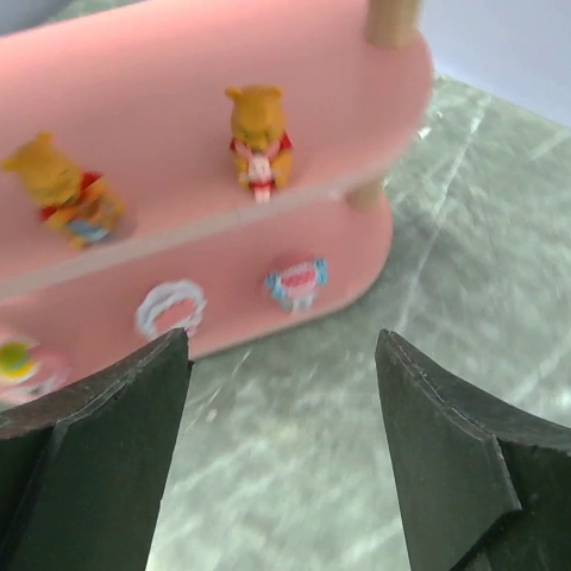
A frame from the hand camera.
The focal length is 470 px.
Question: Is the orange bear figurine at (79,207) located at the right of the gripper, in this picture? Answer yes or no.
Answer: No

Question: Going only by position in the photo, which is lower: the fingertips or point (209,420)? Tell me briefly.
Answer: In the photo, point (209,420) appears lower than the fingertips.

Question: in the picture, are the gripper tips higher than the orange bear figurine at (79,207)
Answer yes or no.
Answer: No.

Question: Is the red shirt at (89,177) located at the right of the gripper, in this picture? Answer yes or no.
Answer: No

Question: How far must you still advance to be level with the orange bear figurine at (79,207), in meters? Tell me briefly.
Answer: About 0.073 m.

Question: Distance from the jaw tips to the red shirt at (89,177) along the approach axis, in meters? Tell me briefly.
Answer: About 0.087 m.

